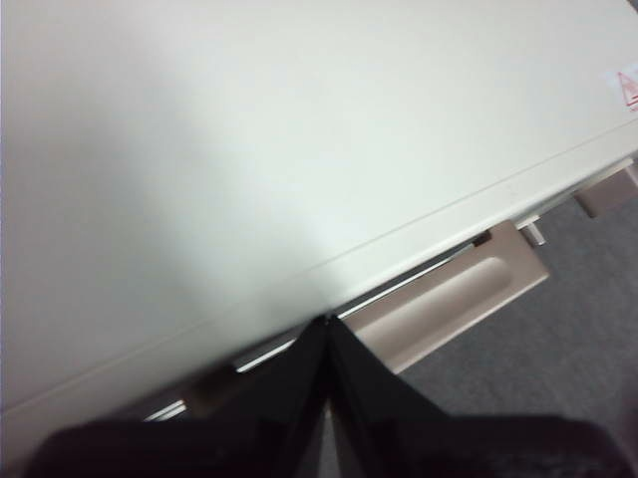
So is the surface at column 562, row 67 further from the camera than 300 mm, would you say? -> no
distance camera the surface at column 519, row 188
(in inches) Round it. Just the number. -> 6
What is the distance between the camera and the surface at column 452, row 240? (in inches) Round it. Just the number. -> 6
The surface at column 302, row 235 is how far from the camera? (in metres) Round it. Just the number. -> 0.13
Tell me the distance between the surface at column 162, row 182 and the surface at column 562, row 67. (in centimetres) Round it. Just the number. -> 15
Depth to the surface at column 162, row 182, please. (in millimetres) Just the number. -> 122
